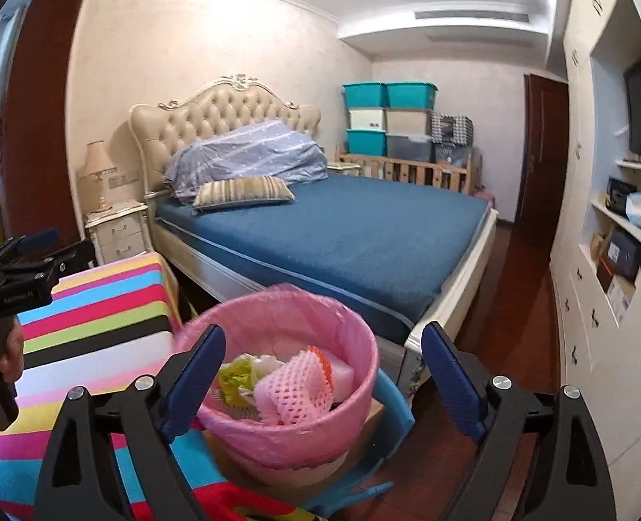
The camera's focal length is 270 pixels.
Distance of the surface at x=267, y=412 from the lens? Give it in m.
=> 0.25 m
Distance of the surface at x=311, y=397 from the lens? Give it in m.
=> 0.26 m
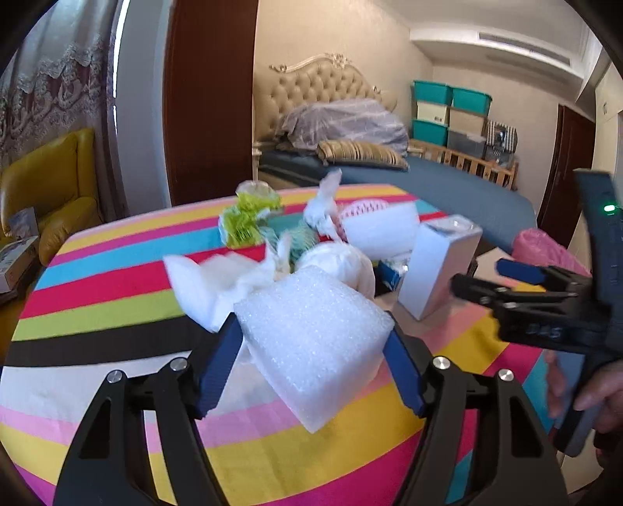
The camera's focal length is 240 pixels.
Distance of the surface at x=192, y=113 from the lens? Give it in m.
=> 0.53 m
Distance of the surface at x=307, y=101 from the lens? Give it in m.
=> 1.83 m
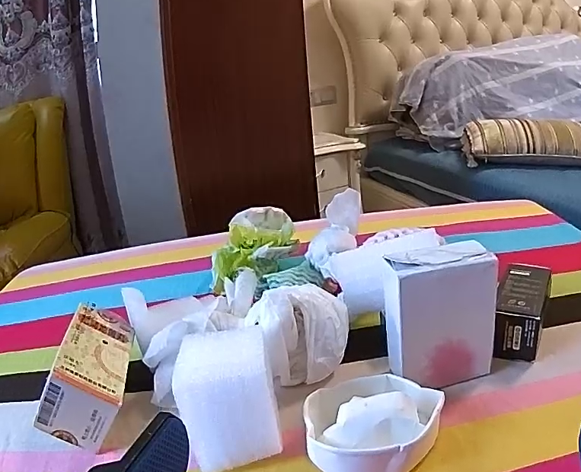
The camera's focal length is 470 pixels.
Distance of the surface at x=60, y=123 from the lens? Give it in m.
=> 1.59 m
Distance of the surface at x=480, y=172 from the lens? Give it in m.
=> 1.40 m
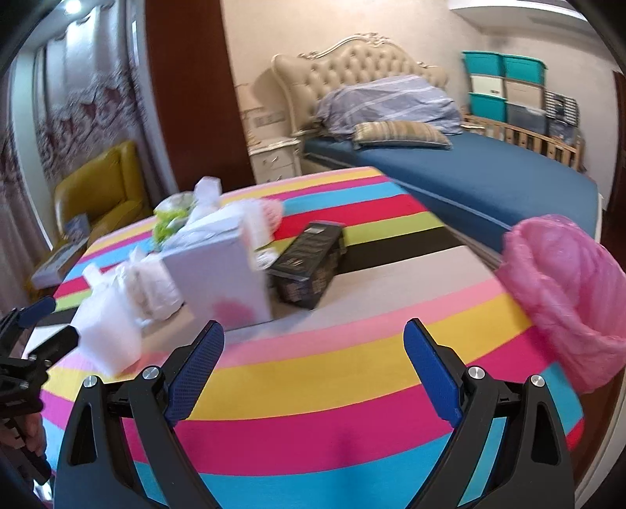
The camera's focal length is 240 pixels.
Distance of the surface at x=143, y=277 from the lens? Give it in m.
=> 0.19 m
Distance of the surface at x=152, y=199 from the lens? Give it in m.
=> 1.48 m
